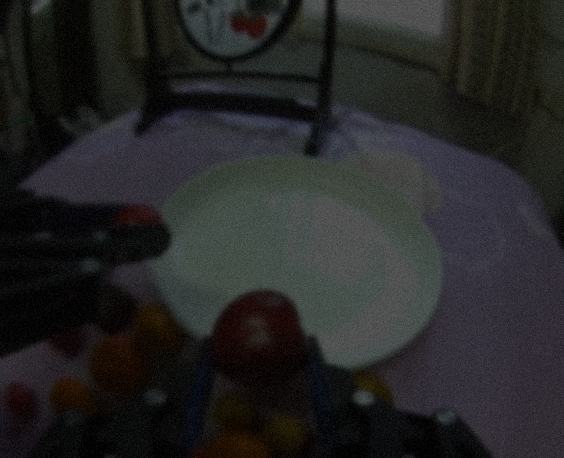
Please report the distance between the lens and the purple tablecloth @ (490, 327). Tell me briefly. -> Somewhere near 0.200 meters.
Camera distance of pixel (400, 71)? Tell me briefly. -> It's 0.838 meters away.
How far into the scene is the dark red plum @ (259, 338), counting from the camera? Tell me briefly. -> Roughly 0.096 meters from the viewpoint.
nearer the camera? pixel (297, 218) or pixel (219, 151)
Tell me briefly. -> Pixel (297, 218), I think.
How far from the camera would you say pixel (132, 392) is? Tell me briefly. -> 0.146 meters, roughly.
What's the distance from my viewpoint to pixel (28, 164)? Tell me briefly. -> Approximately 1.319 meters.
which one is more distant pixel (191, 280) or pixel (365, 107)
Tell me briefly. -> Pixel (365, 107), it's more distant.
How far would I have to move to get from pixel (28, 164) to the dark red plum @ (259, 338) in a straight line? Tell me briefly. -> Approximately 2.142 meters.
